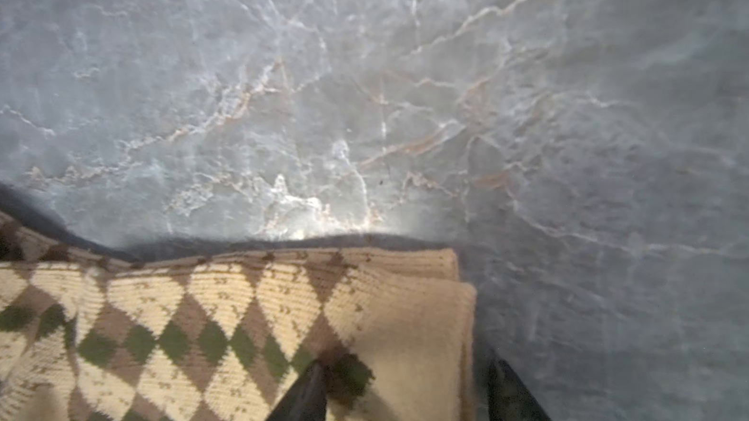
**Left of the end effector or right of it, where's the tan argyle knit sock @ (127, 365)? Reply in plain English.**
Hmm, left.

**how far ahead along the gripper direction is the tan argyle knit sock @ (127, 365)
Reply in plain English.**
I'd say 19 millimeters.

